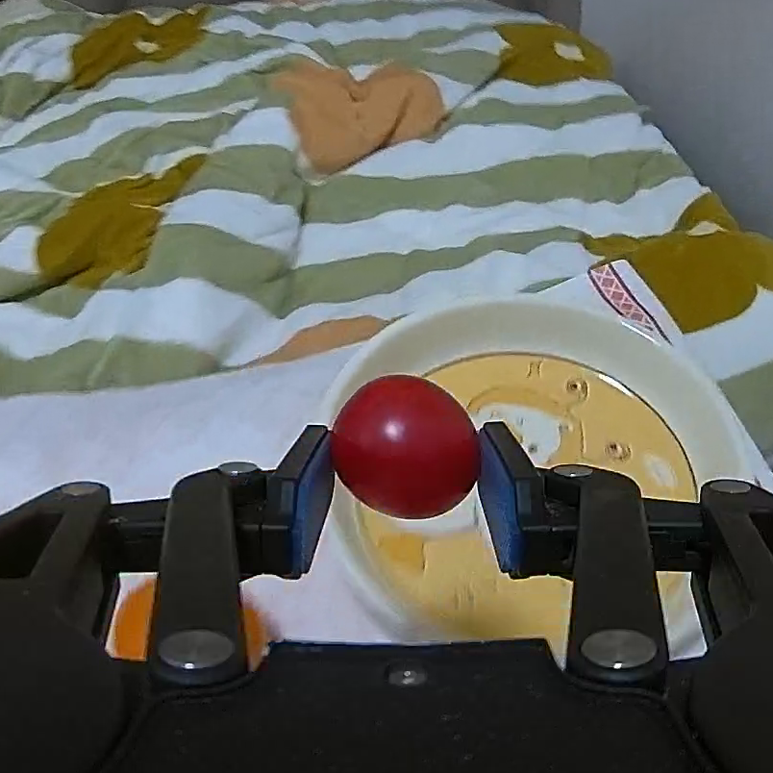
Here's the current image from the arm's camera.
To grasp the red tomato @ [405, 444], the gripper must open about 0.031 m.
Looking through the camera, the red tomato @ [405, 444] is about 0.141 m away.
